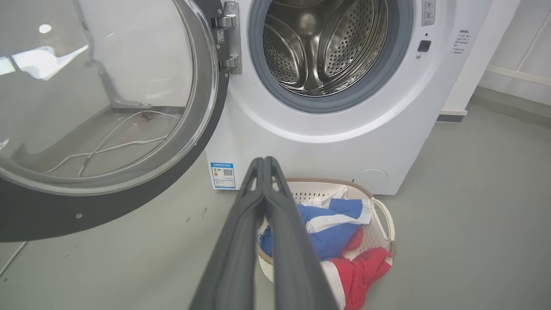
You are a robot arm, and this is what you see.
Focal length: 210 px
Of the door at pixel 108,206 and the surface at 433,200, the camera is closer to the door at pixel 108,206.
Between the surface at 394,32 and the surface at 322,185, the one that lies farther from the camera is the surface at 322,185.
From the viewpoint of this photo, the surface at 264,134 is 22.1 inches away.
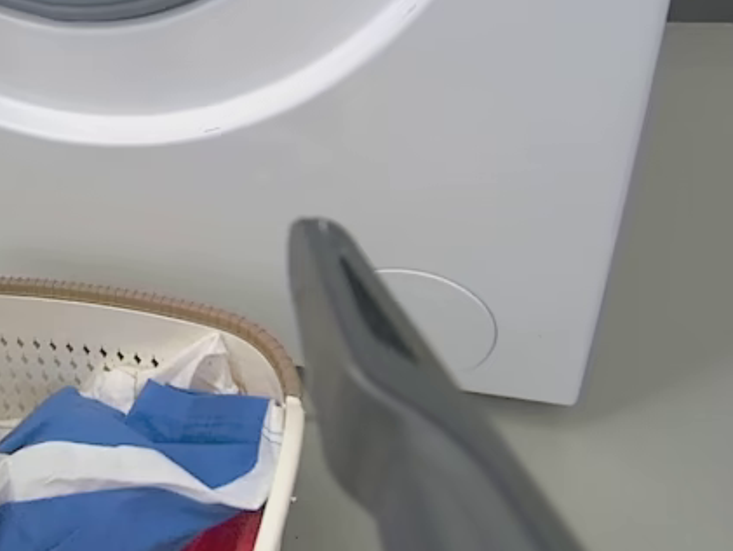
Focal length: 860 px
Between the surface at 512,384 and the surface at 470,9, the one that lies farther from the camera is the surface at 512,384.
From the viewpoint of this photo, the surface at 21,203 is 23.0 inches away.
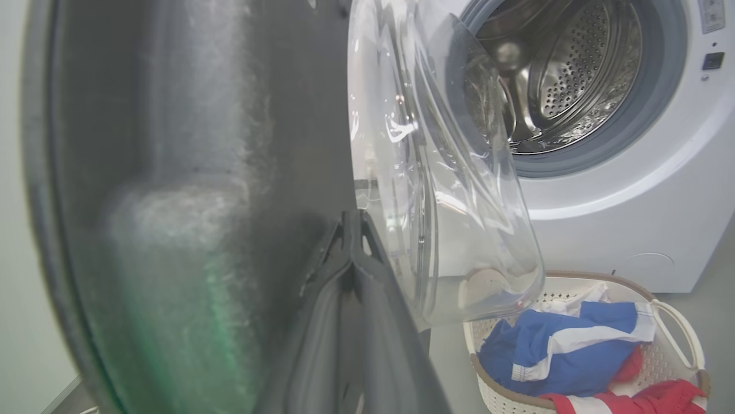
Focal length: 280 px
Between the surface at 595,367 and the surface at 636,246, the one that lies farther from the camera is the surface at 636,246.
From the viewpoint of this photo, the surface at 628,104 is 17.0 inches away.
